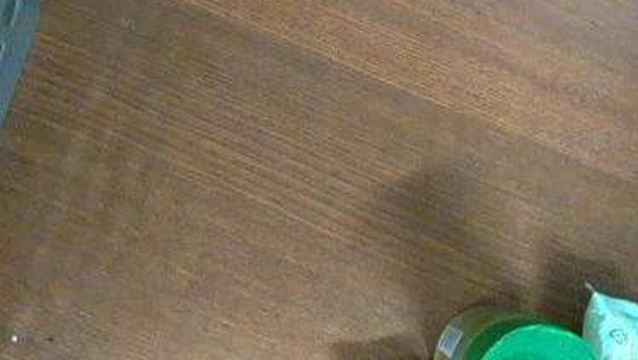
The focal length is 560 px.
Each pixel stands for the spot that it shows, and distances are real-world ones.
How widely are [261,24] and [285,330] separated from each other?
19.5 cm

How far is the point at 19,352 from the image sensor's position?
1.097 feet

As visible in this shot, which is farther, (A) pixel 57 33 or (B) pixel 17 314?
(A) pixel 57 33

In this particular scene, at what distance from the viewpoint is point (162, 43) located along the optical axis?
36.2 centimetres

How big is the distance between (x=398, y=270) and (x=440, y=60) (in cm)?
13.8

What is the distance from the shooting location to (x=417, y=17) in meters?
0.369

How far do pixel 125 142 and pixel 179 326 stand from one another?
12.1cm

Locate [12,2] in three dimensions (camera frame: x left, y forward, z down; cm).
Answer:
(17.3, 31.9, -10.0)

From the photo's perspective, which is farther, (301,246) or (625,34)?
(625,34)

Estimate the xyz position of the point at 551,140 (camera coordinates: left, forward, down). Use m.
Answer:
(-0.150, 0.362, -0.025)

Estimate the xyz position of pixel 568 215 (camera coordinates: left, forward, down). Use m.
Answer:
(-0.160, 0.356, 0.023)

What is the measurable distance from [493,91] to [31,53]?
0.297m

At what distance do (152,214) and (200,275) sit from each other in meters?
0.049

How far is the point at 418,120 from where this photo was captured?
36.1 cm

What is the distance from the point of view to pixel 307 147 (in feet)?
1.169

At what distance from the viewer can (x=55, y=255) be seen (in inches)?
13.50

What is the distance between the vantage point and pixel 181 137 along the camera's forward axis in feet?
1.164

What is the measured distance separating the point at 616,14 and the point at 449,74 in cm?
11.9

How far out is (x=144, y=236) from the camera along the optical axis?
34.6cm

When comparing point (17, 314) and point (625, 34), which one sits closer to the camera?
point (17, 314)

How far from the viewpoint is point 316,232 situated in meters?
0.350
